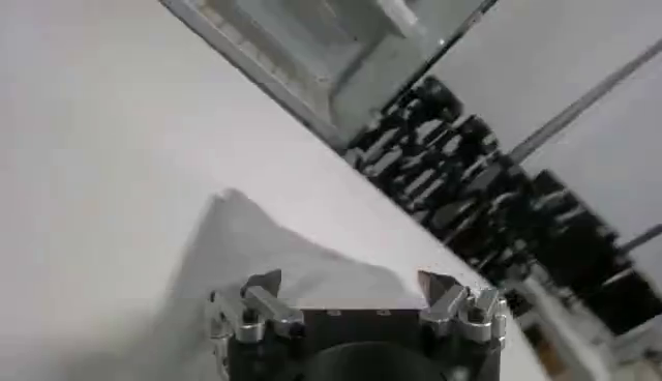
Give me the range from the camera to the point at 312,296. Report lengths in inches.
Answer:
12.7
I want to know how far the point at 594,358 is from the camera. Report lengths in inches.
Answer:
55.6
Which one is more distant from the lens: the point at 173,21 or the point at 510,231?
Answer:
point at 510,231
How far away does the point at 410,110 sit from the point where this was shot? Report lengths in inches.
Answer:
48.4
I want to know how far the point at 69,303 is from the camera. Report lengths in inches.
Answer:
6.9
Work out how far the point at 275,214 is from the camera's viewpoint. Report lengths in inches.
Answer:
14.7
